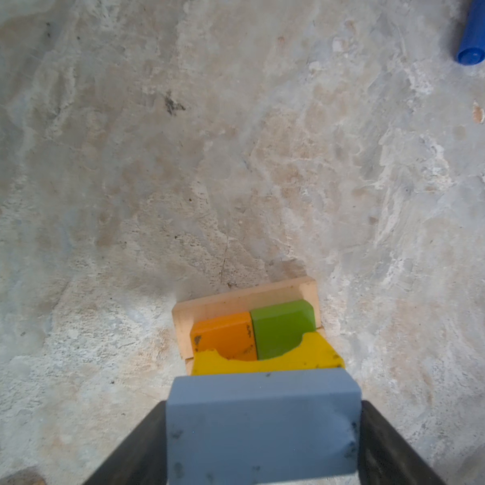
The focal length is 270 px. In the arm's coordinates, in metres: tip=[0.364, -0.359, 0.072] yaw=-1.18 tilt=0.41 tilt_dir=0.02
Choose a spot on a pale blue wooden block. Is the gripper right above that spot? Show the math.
Pale blue wooden block: at (262, 433)
Spot straight below the gripper: (260, 415)
Gap right in the picture ≈ -0.001 m
Gap up in the picture ≈ 0.001 m
Picture right, in the arm's axes = (cos(yaw), sin(yaw)) = (cos(-1.18), sin(-1.18)) = (0.381, -0.925)
Picture up, in the arm's axes = (-sin(yaw), cos(yaw)) = (0.925, 0.381)
Move = gap right * picture right + gap up * picture up = -0.001 * (0.381, -0.925) + 0.001 * (0.925, 0.381) = (0.001, 0.001) m
New position = tip + move = (0.364, -0.359) + (0.001, 0.001) = (0.365, -0.358) m
Distance to move = sqrt(0.001^2 + 0.001^2) = 0.001 m
Lined up (within 0.02 m)? 0.001 < 0.02, so yes
